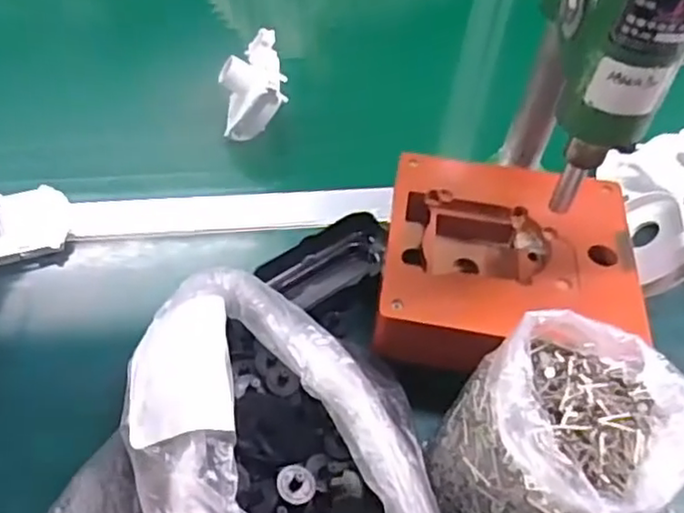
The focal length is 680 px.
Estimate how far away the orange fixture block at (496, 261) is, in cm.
44.5
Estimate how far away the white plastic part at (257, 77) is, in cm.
61.1
